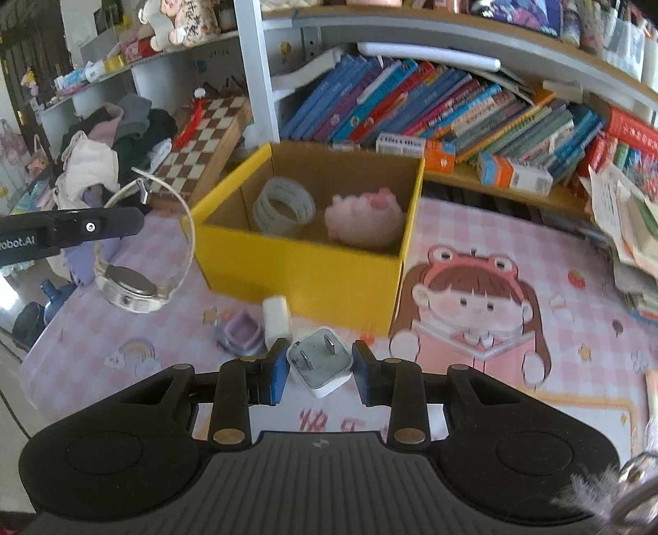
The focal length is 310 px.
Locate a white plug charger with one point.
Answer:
(321, 362)

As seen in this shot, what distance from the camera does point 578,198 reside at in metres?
0.44

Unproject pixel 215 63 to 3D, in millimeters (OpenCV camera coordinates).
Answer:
(-311, -632, 723)

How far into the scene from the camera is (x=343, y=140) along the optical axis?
0.58 m

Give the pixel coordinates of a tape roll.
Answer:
(284,206)

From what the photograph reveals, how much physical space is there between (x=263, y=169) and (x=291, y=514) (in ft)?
1.51

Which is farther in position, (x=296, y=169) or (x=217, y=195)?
(x=296, y=169)

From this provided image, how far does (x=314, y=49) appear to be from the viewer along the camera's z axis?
0.61 m

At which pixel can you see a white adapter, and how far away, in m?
[276,319], 0.305 m

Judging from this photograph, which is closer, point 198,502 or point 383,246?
point 198,502

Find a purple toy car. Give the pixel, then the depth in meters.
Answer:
[243, 333], 0.307 meters

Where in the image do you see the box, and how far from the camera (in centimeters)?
(300, 264), 28.6 centimeters

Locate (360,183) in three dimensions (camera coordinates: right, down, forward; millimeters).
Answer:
(60, -133, 435)

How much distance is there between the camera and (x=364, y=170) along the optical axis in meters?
0.42

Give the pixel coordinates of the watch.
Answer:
(136,288)

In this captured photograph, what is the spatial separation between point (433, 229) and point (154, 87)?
800mm

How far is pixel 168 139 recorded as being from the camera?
0.56 m

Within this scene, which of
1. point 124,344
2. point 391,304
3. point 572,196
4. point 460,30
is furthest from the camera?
point 572,196

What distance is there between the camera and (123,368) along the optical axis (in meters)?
0.32

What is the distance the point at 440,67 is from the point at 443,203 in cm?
25.1

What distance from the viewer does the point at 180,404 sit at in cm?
6.8

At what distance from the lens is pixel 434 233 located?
44.6 cm

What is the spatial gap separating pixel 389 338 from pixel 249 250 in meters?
0.18
